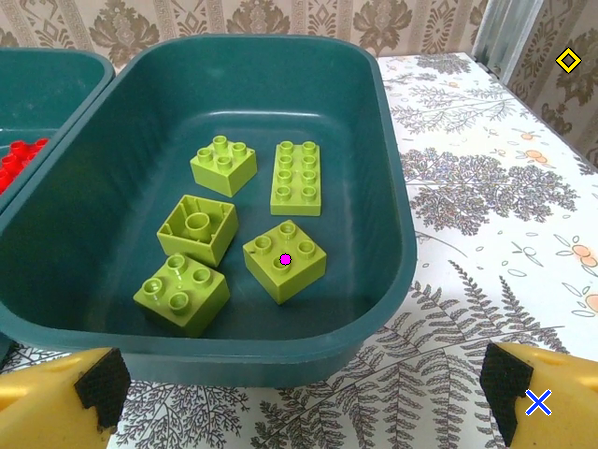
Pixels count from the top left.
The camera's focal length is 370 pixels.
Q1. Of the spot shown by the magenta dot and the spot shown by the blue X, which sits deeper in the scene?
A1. The spot shown by the magenta dot.

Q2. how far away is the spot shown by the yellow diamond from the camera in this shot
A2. 0.365 m.

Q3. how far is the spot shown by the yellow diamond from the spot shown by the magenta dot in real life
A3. 0.380 m.

